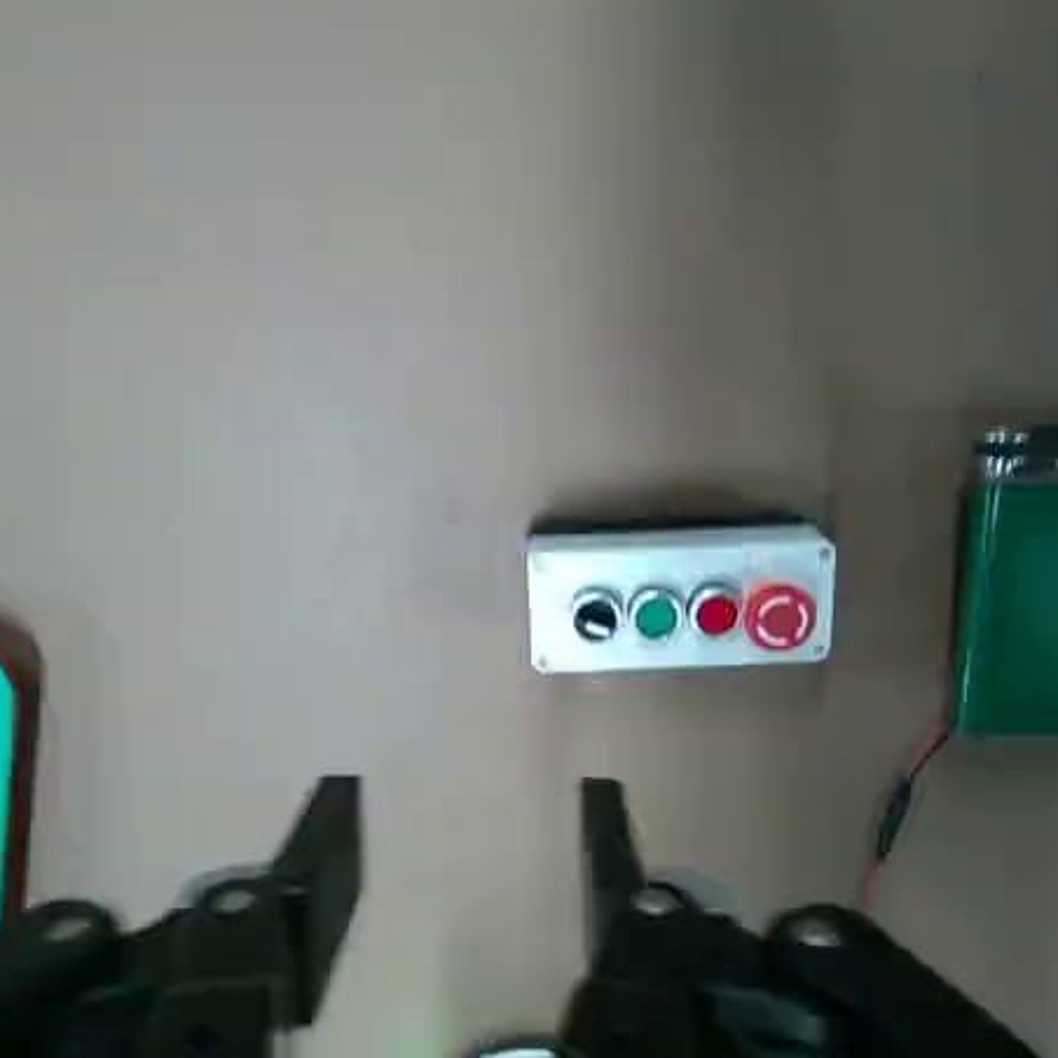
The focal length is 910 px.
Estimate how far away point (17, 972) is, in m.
0.094
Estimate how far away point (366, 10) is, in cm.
48.6
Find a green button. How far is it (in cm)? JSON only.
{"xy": [654, 619], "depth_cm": 49.7}
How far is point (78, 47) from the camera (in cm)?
49.1
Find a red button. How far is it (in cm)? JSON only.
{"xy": [780, 609], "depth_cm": 48.7}
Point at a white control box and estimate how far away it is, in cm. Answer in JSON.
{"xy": [722, 595], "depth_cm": 49.6}
